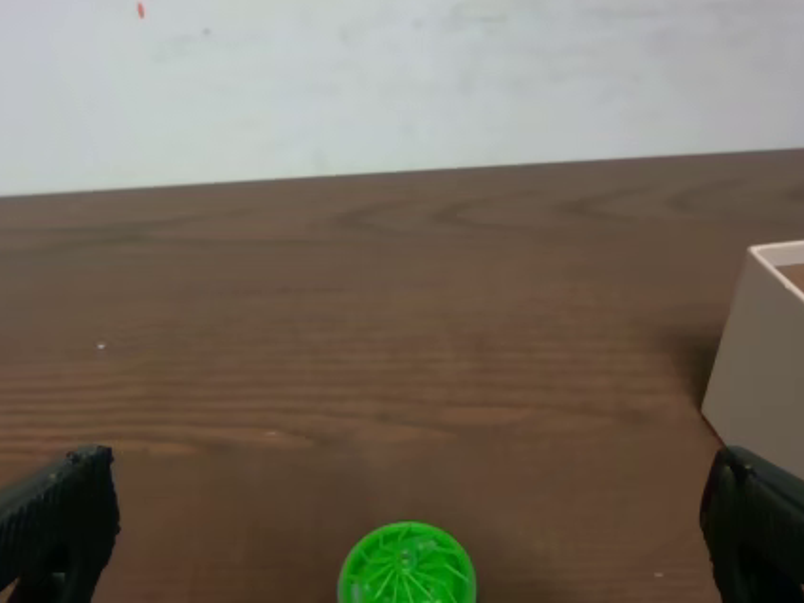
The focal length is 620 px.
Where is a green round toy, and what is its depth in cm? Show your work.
Pixel: (406, 566)
Edge pixels: (346, 562), (469, 562)
Size in pixels = 469 - 346 = 123 px
Physical size ≈ 4.7 cm
Distance from the camera = focal length × physical size / size in pixels = 620 × 4.7 / 123 = 23.7 cm
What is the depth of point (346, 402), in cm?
34.5
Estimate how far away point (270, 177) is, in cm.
61.5
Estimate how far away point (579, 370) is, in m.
0.360
